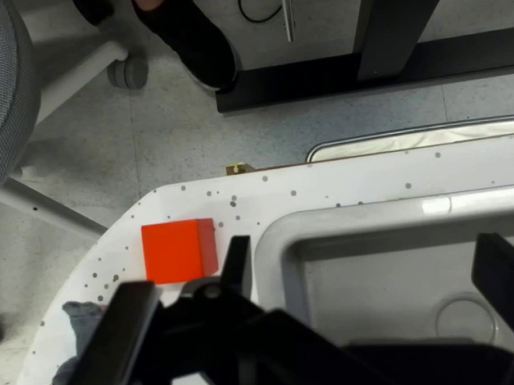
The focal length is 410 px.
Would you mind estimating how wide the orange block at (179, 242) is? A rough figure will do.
The estimated width of the orange block at (179, 242) is 4 centimetres.
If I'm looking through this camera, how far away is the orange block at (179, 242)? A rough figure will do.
The z-distance from the camera to the orange block at (179, 242) is 21 centimetres.
